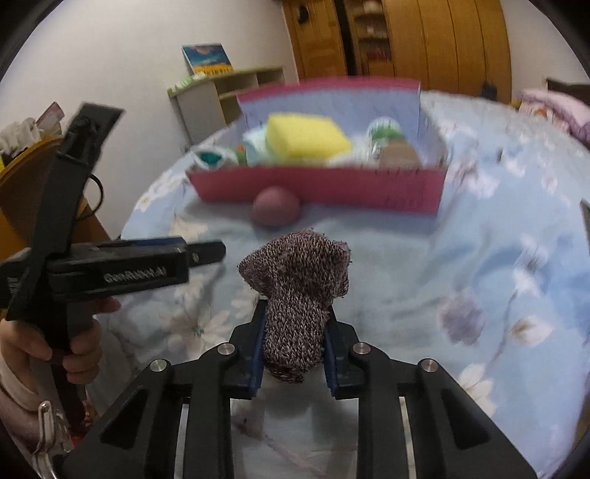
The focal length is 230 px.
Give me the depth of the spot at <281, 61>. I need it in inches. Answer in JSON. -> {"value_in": 91.8}
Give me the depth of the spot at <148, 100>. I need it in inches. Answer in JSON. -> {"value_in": 40.3}
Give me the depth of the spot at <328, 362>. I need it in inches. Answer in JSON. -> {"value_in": 3.1}
